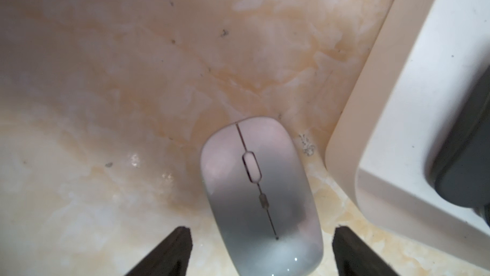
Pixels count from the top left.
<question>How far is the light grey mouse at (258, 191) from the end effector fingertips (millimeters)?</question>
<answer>26 millimeters.</answer>
